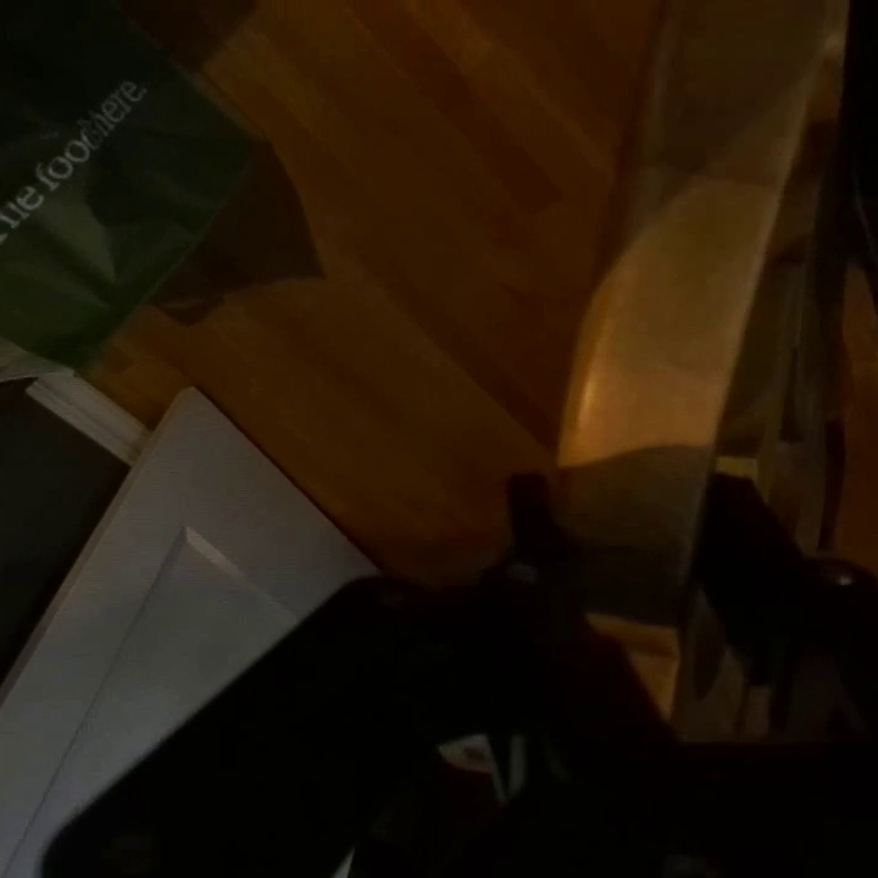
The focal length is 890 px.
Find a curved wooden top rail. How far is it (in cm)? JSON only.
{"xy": [748, 53], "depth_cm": 13.6}
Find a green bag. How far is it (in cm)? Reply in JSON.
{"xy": [21, 168], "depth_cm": 86.5}
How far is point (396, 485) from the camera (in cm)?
149.6
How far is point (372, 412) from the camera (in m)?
1.388
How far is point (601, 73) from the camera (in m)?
0.972
